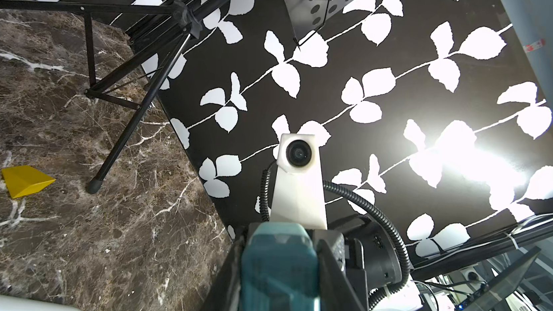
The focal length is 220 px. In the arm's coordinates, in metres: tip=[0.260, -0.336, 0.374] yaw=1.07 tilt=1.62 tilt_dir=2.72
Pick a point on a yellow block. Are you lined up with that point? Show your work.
Yellow block: at (25, 180)
Going straight down, the gripper lands: below the picture
Error right in the picture ~ -0.096 m
Error up in the picture ~ 0.180 m
Picture right, in the arm's axes = (cos(yaw), sin(yaw)) = (cos(1.07), sin(1.07)) = (0.480, 0.877)
Picture up, in the arm's axes = (-sin(yaw), cos(yaw)) = (-0.877, 0.480)
Move = error right * picture right + error up * picture up = -0.096 * (0.480, 0.877) + 0.180 * (-0.877, 0.480) = (-0.204, 0.002) m
Goal = tip + move = (0.260, -0.336) + (-0.204, 0.002) = (0.056, -0.334) m
Length of the move = sqrt((-0.204)**2 + 0.002**2) = 0.204 m
Lined up (within 0.02 m)? 0.204 >= 0.02, so no
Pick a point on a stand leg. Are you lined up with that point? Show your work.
Stand leg: at (94, 184)
Going straight down, the gripper lands: below the picture
Error right in the picture ~ -0.037 m
Error up in the picture ~ 0.251 m
Picture right, in the arm's axes = (cos(yaw), sin(yaw)) = (cos(1.07), sin(1.07)) = (0.480, 0.877)
Picture up, in the arm's axes = (-sin(yaw), cos(yaw)) = (-0.877, 0.480)
Move = error right * picture right + error up * picture up = -0.037 * (0.480, 0.877) + 0.251 * (-0.877, 0.480) = (-0.238, 0.088) m
Goal = tip + move = (0.260, -0.336) + (-0.238, 0.088) = (0.022, -0.248) m
Length of the move = sqrt((-0.238)**2 + 0.088**2) = 0.254 m
Lined up (within 0.02 m)? 0.254 >= 0.02, so no
